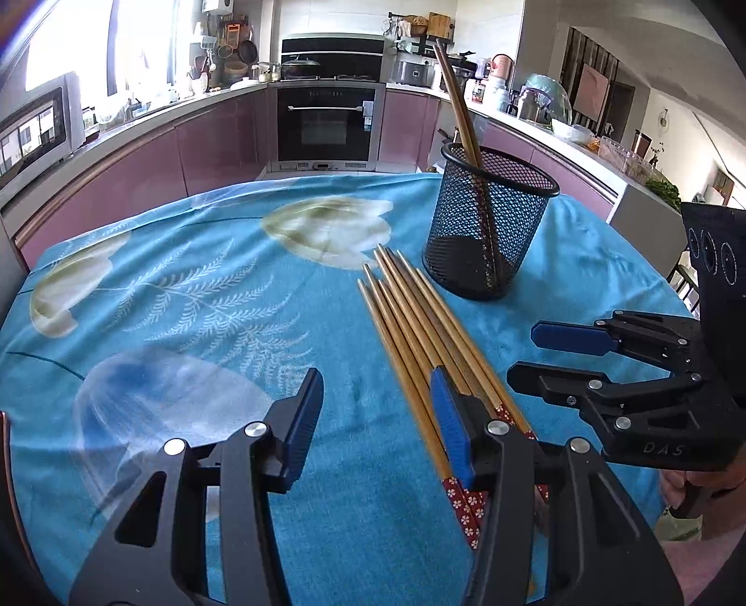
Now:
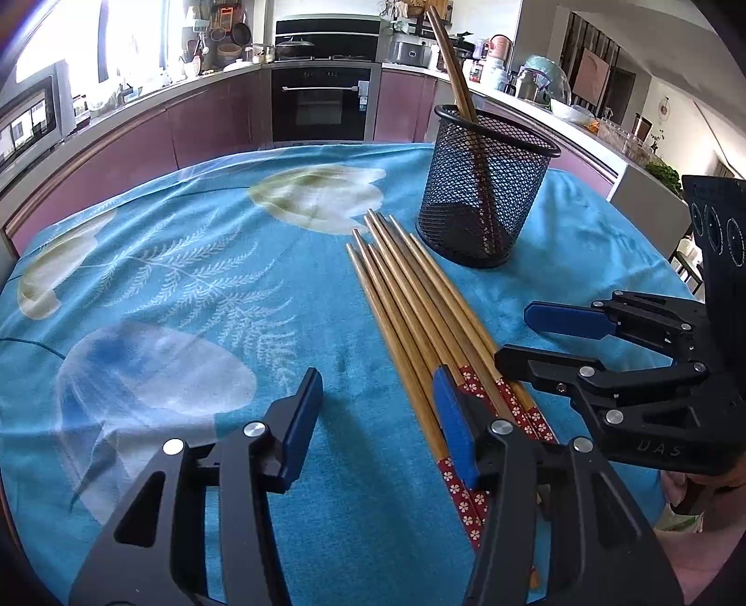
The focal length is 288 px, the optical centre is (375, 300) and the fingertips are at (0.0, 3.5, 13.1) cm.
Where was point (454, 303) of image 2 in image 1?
[457, 336]
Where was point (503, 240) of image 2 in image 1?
[505, 272]
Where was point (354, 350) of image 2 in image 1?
[368, 381]
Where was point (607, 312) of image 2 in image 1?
[609, 330]
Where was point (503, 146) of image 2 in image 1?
[506, 187]
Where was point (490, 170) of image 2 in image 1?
[493, 208]
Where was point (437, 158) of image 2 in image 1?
[443, 194]
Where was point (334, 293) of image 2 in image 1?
[348, 327]
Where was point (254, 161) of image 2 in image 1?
[266, 191]
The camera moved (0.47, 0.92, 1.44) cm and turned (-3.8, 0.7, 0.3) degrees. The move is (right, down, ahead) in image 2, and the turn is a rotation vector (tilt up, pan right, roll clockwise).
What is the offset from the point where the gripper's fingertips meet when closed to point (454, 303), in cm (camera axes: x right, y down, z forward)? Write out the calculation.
Match in image 1: (457, 336)
Lens distortion: too large to triangulate
Estimated depth ≈ 16.7 cm
Right of the camera = (x − centre x) × depth ÷ focal length = (454 − 375) × 16.7 ÷ 288 = 4.6 cm
Down from the camera = (y − centre y) × depth ÷ focal length = (303 − 300) × 16.7 ÷ 288 = 0.2 cm
From the fingertips = (right, down, depth) − fingertips = (4.6, 0.2, 16.7) − (0.0, 3.5, 13.1) = (4.6, -3.3, 3.6) cm
Between the fingers? no
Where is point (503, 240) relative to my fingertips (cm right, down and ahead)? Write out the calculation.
Match in image 1: (505, 272)
Lens distortion: too large to triangulate
Estimated depth ≈ 18.6 cm
Right of the camera ≈ 9.0 cm
Down from the camera ≈ -4.3 cm
From the fingertips = (right, down, depth) − fingertips = (9.0, -4.3, 18.6) − (0.0, 3.5, 13.1) = (9.0, -7.8, 5.5) cm
Between the fingers? no
